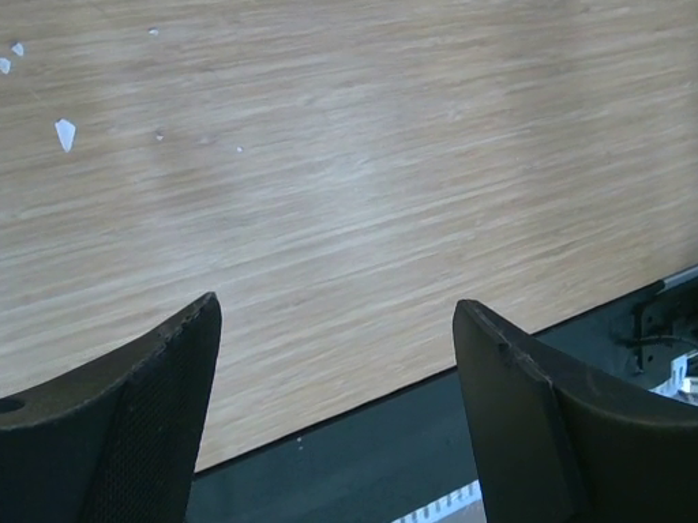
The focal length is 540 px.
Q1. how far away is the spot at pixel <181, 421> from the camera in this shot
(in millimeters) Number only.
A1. 115

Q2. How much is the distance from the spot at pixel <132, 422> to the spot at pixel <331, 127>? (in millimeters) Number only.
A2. 271

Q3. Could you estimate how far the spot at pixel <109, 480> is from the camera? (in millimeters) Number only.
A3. 79

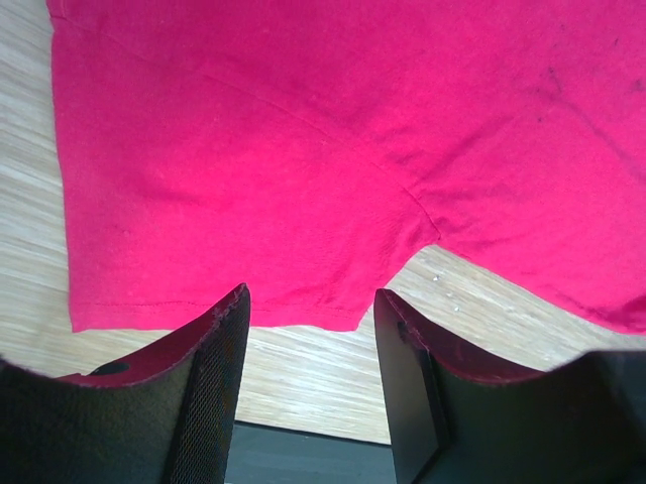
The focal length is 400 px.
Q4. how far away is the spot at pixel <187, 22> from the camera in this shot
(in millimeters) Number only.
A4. 155

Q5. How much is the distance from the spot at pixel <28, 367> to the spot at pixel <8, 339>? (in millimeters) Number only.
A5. 29

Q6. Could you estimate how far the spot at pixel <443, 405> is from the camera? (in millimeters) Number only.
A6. 70

